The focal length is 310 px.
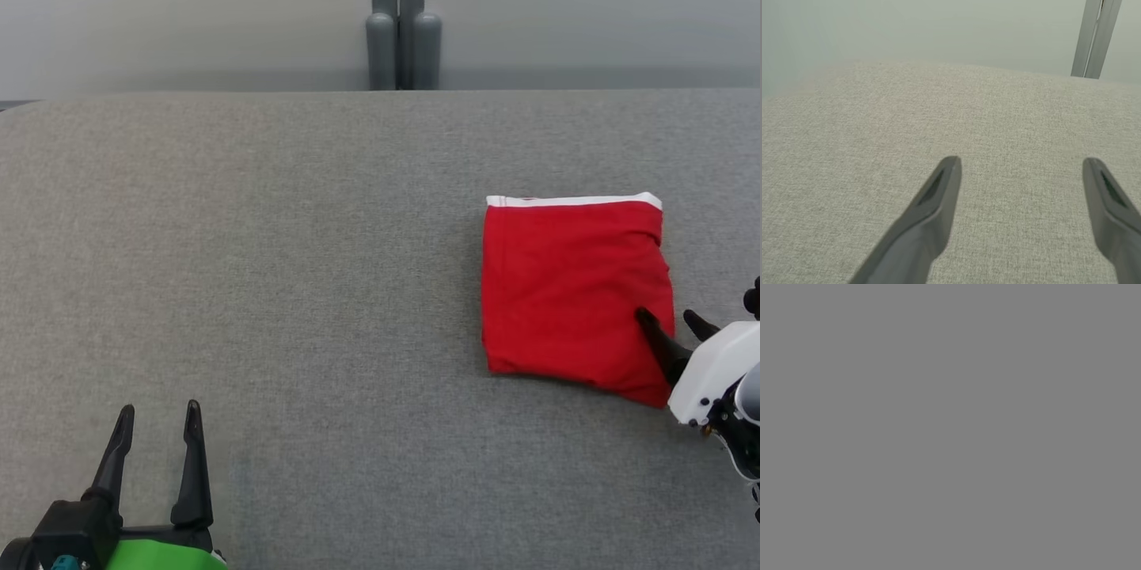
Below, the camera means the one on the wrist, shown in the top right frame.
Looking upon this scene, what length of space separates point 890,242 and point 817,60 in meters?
0.893

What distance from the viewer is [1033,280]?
171 mm

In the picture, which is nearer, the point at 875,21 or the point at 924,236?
the point at 924,236

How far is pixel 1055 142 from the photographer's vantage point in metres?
0.270

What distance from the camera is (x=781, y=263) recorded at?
198 mm

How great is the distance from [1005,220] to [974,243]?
28 millimetres

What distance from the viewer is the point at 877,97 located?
36.0 cm

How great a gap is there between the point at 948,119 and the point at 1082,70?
527 millimetres

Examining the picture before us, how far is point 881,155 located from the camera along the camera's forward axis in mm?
271

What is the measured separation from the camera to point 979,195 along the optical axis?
0.226 meters

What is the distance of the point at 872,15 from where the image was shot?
0.764m

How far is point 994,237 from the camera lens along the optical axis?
0.197m

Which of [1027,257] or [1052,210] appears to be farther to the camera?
[1052,210]

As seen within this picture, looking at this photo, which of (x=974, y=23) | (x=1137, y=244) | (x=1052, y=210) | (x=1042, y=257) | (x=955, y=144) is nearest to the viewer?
(x=1137, y=244)

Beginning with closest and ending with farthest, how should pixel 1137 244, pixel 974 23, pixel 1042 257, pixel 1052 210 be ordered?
pixel 1137 244
pixel 1042 257
pixel 1052 210
pixel 974 23

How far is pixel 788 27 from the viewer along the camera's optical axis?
84.0 centimetres

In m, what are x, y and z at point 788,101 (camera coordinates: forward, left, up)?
(0.375, 0.178, 0.044)

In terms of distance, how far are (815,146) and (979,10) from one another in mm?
532

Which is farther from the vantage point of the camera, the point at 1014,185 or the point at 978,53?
the point at 978,53

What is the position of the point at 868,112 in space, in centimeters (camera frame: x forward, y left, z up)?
(33.2, 8.2, 3.0)

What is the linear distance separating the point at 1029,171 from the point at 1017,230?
0.059 metres

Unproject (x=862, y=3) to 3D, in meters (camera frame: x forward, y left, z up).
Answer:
(0.753, 0.200, 0.322)

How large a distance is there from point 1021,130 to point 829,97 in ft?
0.726
